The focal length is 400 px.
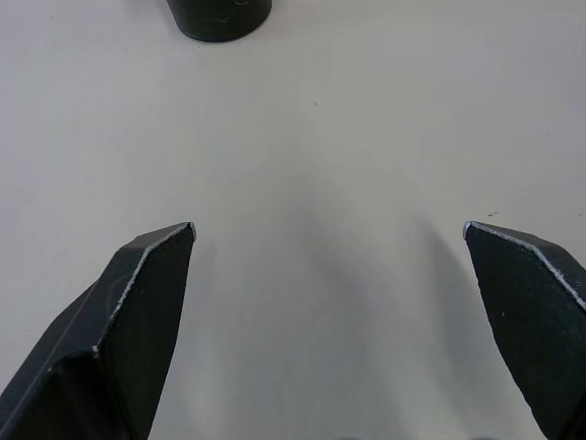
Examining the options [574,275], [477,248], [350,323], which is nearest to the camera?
[574,275]

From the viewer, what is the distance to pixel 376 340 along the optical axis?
0.380 feet

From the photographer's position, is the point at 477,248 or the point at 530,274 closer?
the point at 530,274

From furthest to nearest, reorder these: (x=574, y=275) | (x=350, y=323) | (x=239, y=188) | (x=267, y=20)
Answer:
(x=267, y=20), (x=239, y=188), (x=350, y=323), (x=574, y=275)

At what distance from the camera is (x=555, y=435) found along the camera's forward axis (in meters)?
0.07

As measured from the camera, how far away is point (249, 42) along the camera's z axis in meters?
0.19

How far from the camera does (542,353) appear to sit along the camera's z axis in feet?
0.23

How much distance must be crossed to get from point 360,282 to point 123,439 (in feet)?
0.25

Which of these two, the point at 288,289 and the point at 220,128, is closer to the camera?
the point at 288,289

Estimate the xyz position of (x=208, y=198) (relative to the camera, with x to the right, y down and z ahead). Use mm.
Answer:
(-31, -8, 147)

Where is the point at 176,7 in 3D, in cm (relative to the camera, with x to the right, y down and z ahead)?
(-5.4, -9.9, 18.3)

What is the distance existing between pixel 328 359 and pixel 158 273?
0.06 metres

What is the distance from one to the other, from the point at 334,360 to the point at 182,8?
0.538ft

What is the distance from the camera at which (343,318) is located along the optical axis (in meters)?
0.12

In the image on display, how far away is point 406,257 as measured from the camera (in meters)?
0.13

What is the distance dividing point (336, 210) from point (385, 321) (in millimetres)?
40

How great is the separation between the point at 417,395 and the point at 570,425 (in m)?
0.05

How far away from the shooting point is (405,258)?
126 mm

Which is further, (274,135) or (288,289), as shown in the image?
(274,135)

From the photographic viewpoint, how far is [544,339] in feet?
0.23

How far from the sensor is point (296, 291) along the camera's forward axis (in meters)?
0.13

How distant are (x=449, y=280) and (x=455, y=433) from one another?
0.04 m

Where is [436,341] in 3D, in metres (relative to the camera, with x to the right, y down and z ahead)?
(0.041, 0.034, 0.113)
